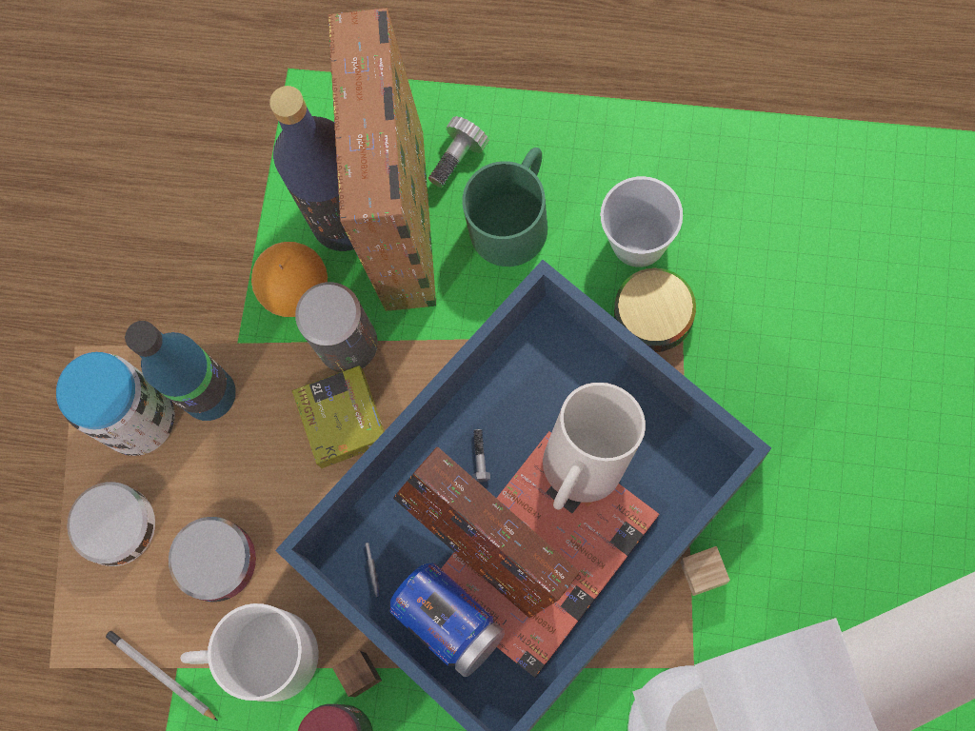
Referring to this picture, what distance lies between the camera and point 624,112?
1.536 metres

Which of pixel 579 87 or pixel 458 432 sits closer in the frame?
pixel 458 432

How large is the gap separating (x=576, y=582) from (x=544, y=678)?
101mm

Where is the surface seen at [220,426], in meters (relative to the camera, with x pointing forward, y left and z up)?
(1.479, 0.286, -0.066)

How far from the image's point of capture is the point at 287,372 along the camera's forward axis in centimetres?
148.9

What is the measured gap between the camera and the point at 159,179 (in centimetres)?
249.7

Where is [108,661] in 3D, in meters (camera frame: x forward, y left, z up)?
(1.426, 0.392, -0.305)

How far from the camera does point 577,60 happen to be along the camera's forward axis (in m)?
2.495

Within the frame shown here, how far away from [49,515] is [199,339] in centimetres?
39.2

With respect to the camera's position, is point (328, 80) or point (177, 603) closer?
point (177, 603)

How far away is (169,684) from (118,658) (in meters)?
0.065

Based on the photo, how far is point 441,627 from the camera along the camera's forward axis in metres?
1.328

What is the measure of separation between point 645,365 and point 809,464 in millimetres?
200

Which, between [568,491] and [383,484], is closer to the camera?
[568,491]

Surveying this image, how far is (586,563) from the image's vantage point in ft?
4.587

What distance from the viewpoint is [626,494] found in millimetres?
1412

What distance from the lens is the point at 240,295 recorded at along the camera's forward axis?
2430 mm
